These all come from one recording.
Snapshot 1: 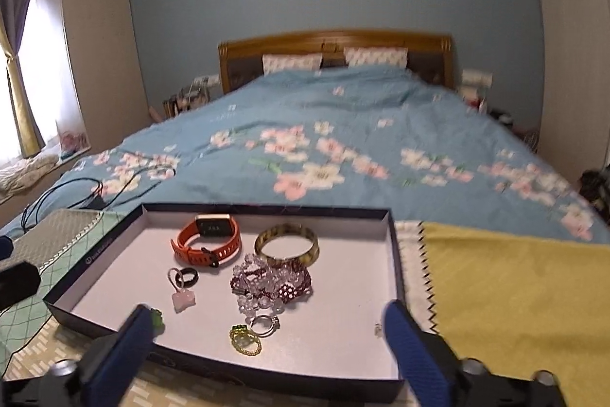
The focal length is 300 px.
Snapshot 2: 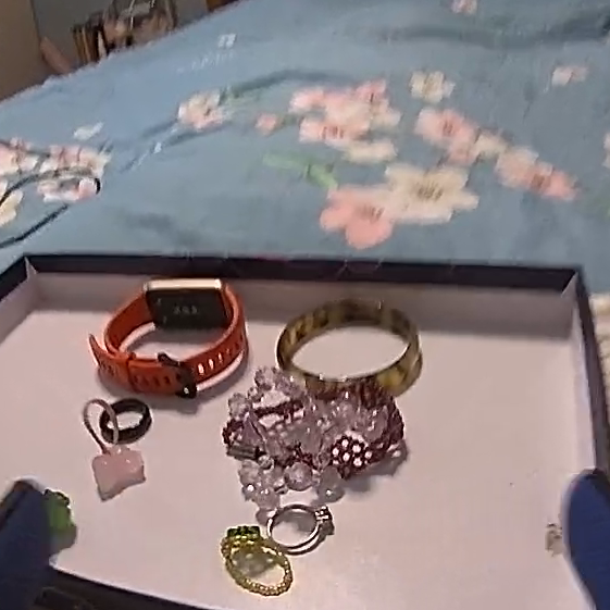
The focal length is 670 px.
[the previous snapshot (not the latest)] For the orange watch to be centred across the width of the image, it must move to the right.
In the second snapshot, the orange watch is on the left.
